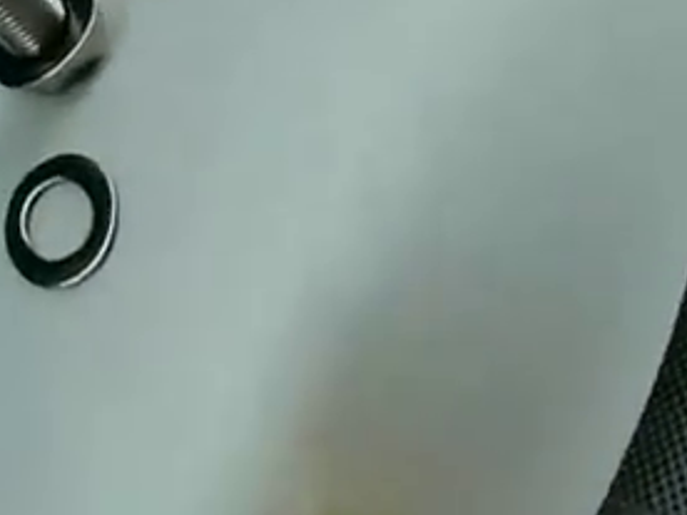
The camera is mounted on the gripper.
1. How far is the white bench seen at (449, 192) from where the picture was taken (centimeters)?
12.9 cm.
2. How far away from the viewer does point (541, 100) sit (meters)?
0.133 m.
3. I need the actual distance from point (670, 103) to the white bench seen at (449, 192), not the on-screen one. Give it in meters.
0.080 m.
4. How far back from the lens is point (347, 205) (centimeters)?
12.8 cm.
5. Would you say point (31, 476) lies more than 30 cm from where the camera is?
No.
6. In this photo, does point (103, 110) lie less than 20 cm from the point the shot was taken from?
Yes.
